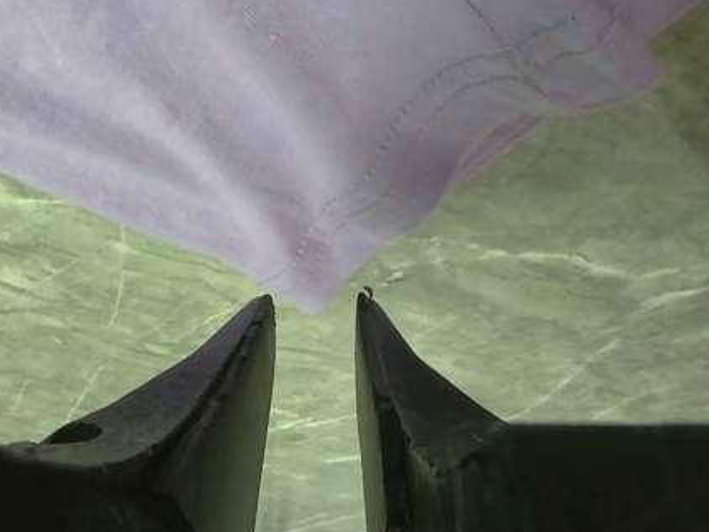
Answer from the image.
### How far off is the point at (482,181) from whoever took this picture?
17.4cm

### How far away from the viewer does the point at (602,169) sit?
17.1cm

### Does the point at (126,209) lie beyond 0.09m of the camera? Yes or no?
Yes

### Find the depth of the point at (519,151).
16.5cm

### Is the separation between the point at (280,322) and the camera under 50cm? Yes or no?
Yes

